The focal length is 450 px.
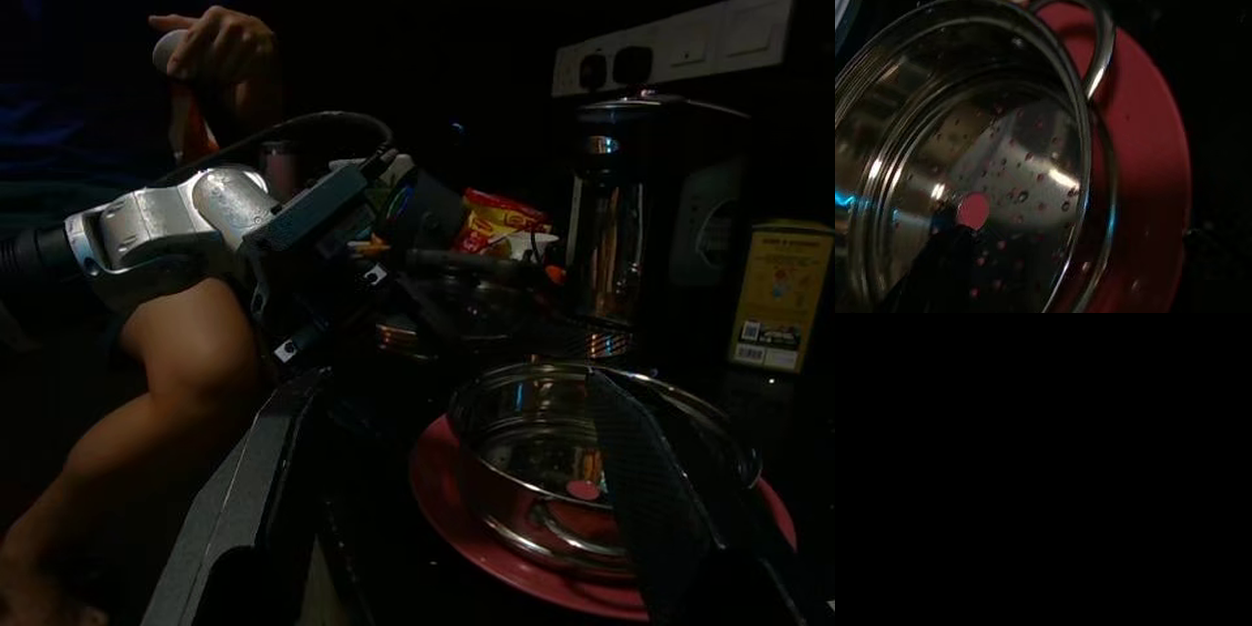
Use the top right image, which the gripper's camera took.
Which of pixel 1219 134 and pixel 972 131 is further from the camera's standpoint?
pixel 972 131

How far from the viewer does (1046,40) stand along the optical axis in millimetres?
156

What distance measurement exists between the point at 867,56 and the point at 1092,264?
14.3cm

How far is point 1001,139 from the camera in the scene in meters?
0.212

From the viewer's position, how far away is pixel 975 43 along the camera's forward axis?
19.9 centimetres

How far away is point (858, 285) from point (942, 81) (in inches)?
4.16

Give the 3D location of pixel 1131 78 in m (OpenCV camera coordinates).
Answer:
(0.034, -0.030, 0.178)

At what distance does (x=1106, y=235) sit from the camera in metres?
0.160

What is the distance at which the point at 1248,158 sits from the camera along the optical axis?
162mm

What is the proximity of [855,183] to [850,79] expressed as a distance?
5.2 cm

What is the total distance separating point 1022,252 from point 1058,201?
0.088ft

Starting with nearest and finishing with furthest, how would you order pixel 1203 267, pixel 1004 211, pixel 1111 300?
pixel 1203 267 < pixel 1111 300 < pixel 1004 211

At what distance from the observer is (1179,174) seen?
0.514 feet

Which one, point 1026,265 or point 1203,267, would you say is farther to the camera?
point 1026,265

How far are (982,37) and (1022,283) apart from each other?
104 millimetres

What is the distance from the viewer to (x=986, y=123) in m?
0.220

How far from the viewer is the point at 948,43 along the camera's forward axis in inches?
8.06

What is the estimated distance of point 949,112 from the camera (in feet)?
0.744

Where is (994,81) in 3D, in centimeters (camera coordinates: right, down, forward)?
(-2.3, -3.4, 21.1)

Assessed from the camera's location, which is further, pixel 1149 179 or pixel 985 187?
pixel 985 187

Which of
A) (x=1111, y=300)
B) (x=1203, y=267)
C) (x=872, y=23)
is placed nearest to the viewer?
(x=1203, y=267)

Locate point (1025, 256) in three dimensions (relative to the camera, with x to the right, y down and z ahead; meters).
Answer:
(-0.008, 0.041, 0.185)

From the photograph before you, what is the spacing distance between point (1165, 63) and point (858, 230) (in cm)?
16.5
